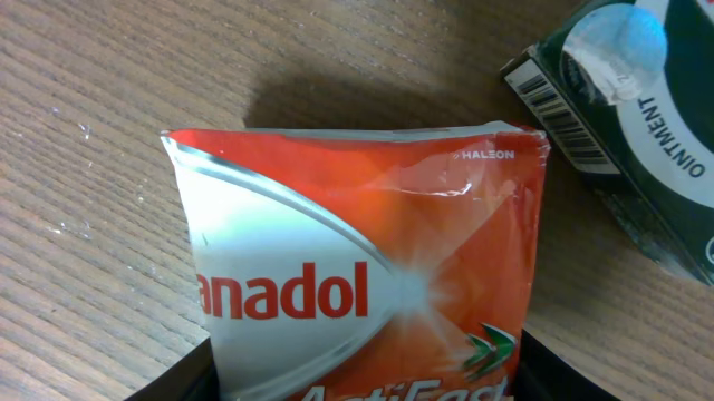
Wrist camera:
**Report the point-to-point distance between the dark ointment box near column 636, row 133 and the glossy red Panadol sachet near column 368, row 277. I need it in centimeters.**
5.8

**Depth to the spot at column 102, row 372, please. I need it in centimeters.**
11.6

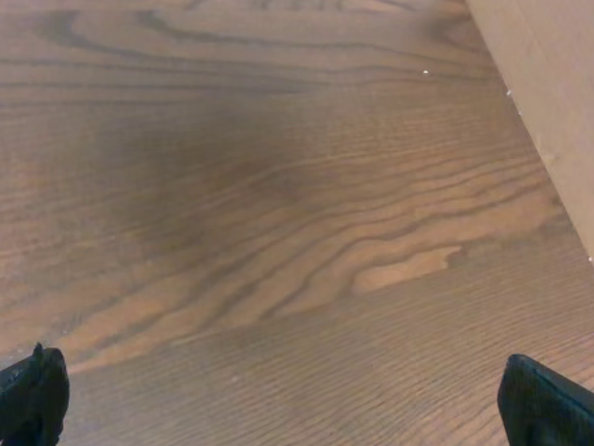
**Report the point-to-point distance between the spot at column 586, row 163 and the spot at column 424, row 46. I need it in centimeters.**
21.1

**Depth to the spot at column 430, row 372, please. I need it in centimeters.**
35.7

